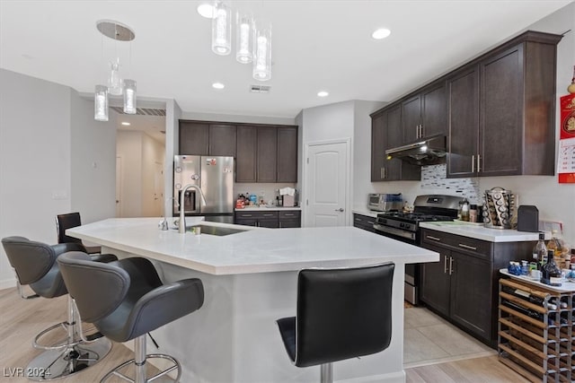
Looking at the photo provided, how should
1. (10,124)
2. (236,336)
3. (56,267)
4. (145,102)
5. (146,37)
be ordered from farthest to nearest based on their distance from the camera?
(145,102), (10,124), (146,37), (56,267), (236,336)

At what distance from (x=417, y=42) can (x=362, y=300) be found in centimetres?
252

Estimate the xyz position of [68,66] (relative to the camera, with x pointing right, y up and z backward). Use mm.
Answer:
(-2544, 1452, -3170)

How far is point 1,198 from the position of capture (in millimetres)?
3328

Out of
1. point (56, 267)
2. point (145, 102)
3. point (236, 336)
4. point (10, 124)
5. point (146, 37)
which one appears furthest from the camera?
point (145, 102)

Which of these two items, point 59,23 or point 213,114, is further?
point 213,114

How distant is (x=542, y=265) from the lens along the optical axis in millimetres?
1908

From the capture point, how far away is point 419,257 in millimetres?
1443

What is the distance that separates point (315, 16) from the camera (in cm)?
219

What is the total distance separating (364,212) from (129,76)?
3.59m

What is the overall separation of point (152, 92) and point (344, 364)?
13.7 feet

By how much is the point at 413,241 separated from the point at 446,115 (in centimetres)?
139

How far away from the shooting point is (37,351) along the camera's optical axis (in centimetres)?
211

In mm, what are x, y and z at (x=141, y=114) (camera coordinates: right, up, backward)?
(-2764, 1463, -5160)

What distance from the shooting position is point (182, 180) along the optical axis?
4402mm

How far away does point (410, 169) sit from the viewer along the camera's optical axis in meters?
3.81

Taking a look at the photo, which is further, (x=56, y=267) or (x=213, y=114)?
(x=213, y=114)

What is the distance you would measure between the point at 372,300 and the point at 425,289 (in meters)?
2.06

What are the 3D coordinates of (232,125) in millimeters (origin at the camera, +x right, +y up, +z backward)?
(-1021, 1228, -5035)

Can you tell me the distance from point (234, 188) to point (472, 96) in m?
3.66

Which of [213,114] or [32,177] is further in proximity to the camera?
[213,114]

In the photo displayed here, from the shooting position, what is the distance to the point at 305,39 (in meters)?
2.54

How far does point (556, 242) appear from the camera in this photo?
1.99 m
